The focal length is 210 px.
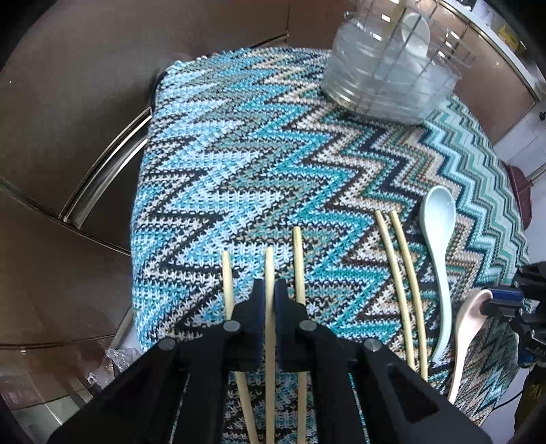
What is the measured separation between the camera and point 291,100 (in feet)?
0.576

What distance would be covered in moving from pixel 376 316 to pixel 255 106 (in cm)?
20.1

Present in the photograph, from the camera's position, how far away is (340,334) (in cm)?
11.9

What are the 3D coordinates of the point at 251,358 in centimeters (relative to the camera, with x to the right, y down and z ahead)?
(-0.7, 4.7, 6.6)

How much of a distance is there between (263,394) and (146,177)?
18.3cm

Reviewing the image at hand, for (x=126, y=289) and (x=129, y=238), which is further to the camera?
(x=126, y=289)

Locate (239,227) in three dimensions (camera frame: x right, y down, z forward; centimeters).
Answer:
(-2.0, -0.2, 13.7)

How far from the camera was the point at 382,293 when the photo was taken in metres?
0.128

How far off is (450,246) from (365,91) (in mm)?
164

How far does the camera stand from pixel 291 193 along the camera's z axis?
14.6 centimetres

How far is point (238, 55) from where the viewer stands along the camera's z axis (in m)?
0.201

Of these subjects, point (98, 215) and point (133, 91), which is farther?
point (98, 215)

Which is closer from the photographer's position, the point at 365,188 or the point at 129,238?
the point at 365,188

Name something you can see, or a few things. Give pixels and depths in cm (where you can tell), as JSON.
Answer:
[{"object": "pale blue spoon", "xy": [438, 222], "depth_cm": 13.5}, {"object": "clear plastic utensil holder", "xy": [385, 68]}, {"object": "pink spoon", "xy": [465, 328]}, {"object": "zigzag knit cloth", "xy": [238, 153], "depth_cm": 15.4}]

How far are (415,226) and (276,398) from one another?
16.8cm

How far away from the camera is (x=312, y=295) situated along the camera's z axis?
0.416ft

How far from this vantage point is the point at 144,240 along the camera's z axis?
130 millimetres

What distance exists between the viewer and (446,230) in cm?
13.5
